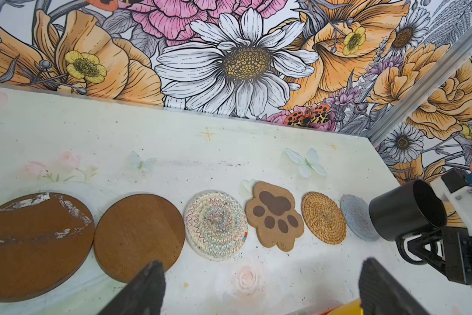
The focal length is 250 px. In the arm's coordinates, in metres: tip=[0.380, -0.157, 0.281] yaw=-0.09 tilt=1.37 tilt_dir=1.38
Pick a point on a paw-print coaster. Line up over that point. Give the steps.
Paw-print coaster: at (275, 215)
Where the gripper would land: below the image
Offset right in the image ≈ 0.151 m
Offset up in the image ≈ 0.218 m
Image right, in the arm's axes = (cos(yaw), sin(yaw)) = (cos(-0.09), sin(-0.09)) = (0.996, -0.090)
Image up, in the arm's axes = (-sin(yaw), cos(yaw)) = (0.090, 0.996)
Move = offset right × image right + offset up × image up = 0.151 × (0.996, -0.090) + 0.218 × (0.090, 0.996) = (0.170, 0.204) m
New position = tip + move = (0.380, -0.157) + (0.170, 0.204) = (0.550, 0.047) m
Length of the move = √(0.170² + 0.204²) = 0.266 m
Lined up before moving (within 0.02 m)? 0.266 ≥ 0.02, so no
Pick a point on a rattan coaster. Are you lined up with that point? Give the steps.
Rattan coaster: at (323, 217)
Where the gripper would land: below the image
Offset right in the image ≈ 0.265 m
Offset up in the image ≈ 0.247 m
Image right, in the arm's axes = (cos(yaw), sin(yaw)) = (cos(-0.09), sin(-0.09)) = (0.996, -0.090)
Image up, in the arm's axes = (-sin(yaw), cos(yaw)) = (0.090, 0.996)
Move = offset right × image right + offset up × image up = 0.265 × (0.996, -0.090) + 0.247 × (0.090, 0.996) = (0.286, 0.222) m
New position = tip + move = (0.380, -0.157) + (0.286, 0.222) = (0.666, 0.065) m
Length of the move = √(0.286² + 0.222²) = 0.362 m
Lined up (within 0.02 m)? 0.362 ≥ 0.02, so no
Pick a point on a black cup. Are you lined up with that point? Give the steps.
Black cup: at (402, 214)
Where the gripper would land: below the image
Offset right in the image ≈ 0.348 m
Offset up in the image ≈ 0.211 m
Image right, in the arm's axes = (cos(yaw), sin(yaw)) = (cos(-0.09), sin(-0.09)) = (0.996, -0.090)
Image up, in the arm's axes = (-sin(yaw), cos(yaw)) = (0.090, 0.996)
Move = offset right × image right + offset up × image up = 0.348 × (0.996, -0.090) + 0.211 × (0.090, 0.996) = (0.366, 0.179) m
New position = tip + move = (0.380, -0.157) + (0.366, 0.179) = (0.746, 0.022) m
Length of the move = √(0.366² + 0.179²) = 0.407 m
Lined up (within 0.02 m)? 0.407 ≥ 0.02, so no
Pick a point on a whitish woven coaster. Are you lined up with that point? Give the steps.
Whitish woven coaster: at (216, 225)
Where the gripper would land: below the image
Offset right in the image ≈ 0.045 m
Offset up in the image ≈ 0.175 m
Image right, in the arm's axes = (cos(yaw), sin(yaw)) = (cos(-0.09), sin(-0.09)) = (0.996, -0.090)
Image up, in the arm's axes = (-sin(yaw), cos(yaw)) = (0.090, 0.996)
Move = offset right × image right + offset up × image up = 0.045 × (0.996, -0.090) + 0.175 × (0.090, 0.996) = (0.061, 0.170) m
New position = tip + move = (0.380, -0.157) + (0.061, 0.170) = (0.441, 0.013) m
Length of the move = √(0.061² + 0.170²) = 0.181 m
Lined up (within 0.02 m)? 0.181 ≥ 0.02, so no
